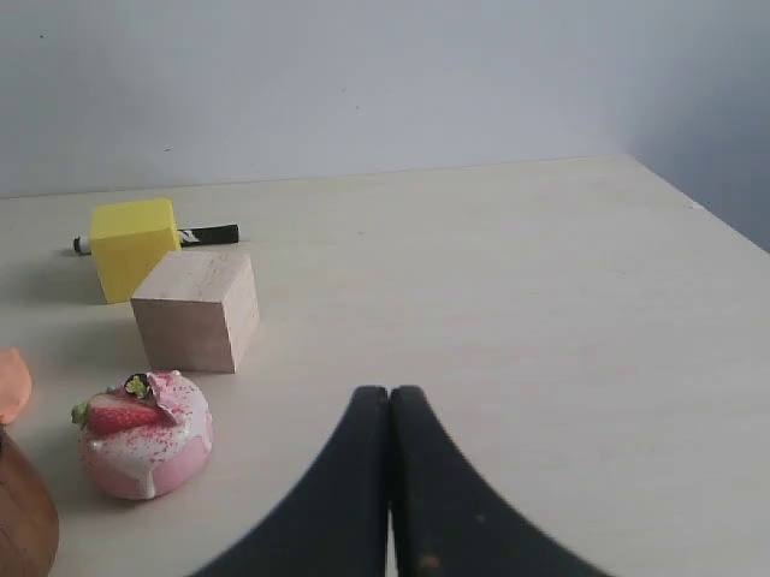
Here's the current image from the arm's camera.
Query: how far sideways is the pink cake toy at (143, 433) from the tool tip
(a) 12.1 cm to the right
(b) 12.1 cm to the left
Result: b
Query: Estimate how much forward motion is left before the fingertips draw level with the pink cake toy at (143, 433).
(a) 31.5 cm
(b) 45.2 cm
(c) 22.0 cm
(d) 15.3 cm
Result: d
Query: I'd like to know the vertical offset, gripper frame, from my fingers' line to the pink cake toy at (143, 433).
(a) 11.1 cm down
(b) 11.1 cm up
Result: a
